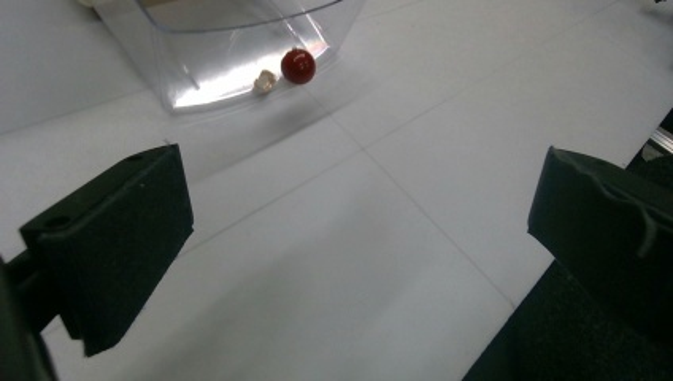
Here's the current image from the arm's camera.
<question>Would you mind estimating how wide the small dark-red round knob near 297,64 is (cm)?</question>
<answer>1.6 cm</answer>
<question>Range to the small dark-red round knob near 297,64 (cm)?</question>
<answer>16.8 cm</answer>
